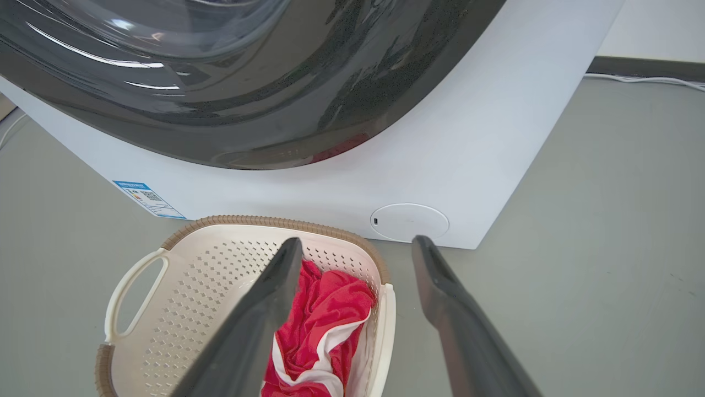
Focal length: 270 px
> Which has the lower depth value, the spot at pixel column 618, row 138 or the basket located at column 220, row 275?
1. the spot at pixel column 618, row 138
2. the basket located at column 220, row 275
2
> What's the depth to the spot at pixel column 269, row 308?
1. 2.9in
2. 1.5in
1
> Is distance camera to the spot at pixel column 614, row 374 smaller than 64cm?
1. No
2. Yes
2
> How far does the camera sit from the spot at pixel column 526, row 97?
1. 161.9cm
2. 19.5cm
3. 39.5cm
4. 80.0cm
2
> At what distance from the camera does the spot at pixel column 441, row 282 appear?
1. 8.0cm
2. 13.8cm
1
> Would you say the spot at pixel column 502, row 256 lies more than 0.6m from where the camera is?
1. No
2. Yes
1
